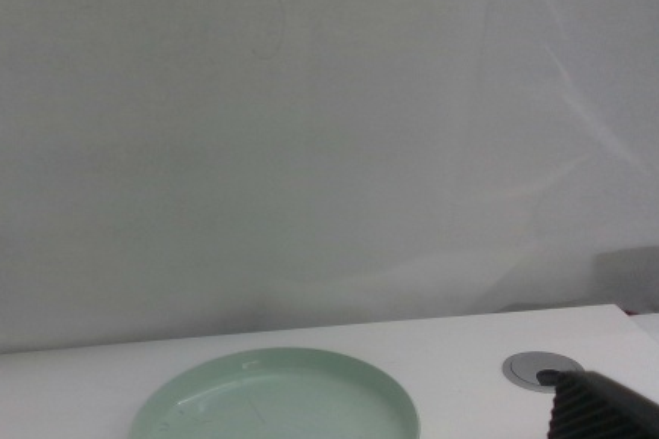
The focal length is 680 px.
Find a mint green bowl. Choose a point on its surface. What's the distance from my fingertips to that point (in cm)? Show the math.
Where the fingertips would meet: at (274, 431), depth ≈ 11.9 cm
Mint green bowl: at (277, 432), depth ≈ 45.7 cm
Ahead = object depth - fingertip depth = 45.7 - 11.9 = 33.8 cm
Right of the fingertips ≈ 2.3 cm
Down from the fingertips ≈ 9.1 cm
Distance = √(ahead² + right² + down²) = √(33.8² + 2.3² + 9.1²) = 35.1 cm
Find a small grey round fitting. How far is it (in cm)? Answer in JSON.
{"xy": [534, 367], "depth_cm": 51.4}
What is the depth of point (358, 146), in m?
0.581
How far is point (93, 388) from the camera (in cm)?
54.2
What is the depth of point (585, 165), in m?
0.612
